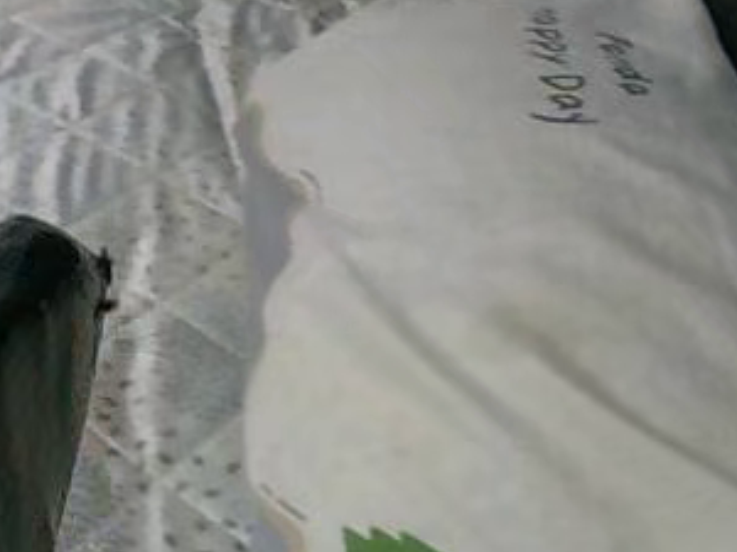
- depth of the pillow @ column 544, row 290
(in mm) No need to be exact. Answer in JSON.
- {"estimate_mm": 417}
- what depth is point column 207, row 236 at
(in mm) No need to be exact. Answer in JSON.
- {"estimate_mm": 688}
- Give me the depth of point column 128, row 253. (in mm) No need to be exact. Answer in JSON.
- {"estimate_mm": 669}
- Please report the distance between the lens and point column 133, row 462. (in mm) No need to be exact. Answer in JSON.
- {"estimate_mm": 545}
- Pick the farther one: point column 173, row 104 or point column 160, row 352. Answer in JSON.
- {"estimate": "point column 173, row 104"}
- Say how far point column 207, row 236 is from the pillow @ column 544, row 290. (in mm) No need to be exact. Answer in JSON.
- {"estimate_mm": 329}
- Could you estimate how far point column 214, row 393 is from the camera? (in mm) No need to be exact. Answer in JSON.
- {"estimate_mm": 587}
